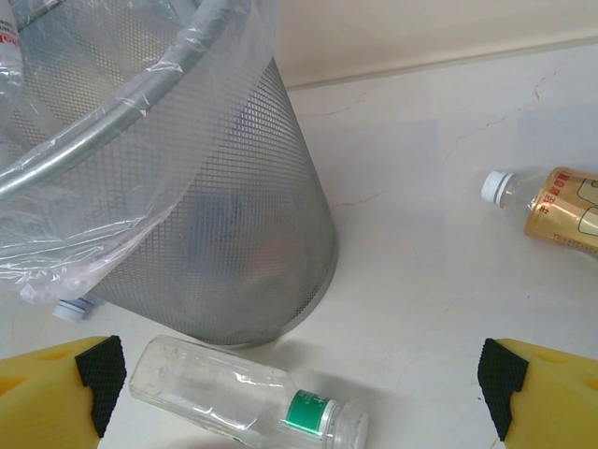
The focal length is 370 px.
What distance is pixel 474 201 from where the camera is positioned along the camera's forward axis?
0.38 m

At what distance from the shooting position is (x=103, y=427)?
88 millimetres

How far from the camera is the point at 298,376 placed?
1.125 feet

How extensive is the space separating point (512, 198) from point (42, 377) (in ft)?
1.18

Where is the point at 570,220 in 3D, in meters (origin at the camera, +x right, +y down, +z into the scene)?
(0.210, -0.003, 0.279)

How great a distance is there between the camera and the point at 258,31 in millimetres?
195

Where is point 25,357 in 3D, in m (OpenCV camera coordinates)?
(-0.058, 0.028, 0.077)

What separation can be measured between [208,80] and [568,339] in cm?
31.9

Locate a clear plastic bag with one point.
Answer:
(201, 122)

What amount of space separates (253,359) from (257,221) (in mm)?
178

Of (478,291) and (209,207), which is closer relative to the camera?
(209,207)

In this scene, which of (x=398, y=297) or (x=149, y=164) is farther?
(x=398, y=297)

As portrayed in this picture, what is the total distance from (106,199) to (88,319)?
39.1 cm

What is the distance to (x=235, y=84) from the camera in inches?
7.42

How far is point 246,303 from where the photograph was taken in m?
0.30

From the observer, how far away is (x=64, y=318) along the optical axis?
0.45 meters

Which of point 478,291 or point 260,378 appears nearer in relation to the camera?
point 260,378

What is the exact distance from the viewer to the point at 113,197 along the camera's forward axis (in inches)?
6.43
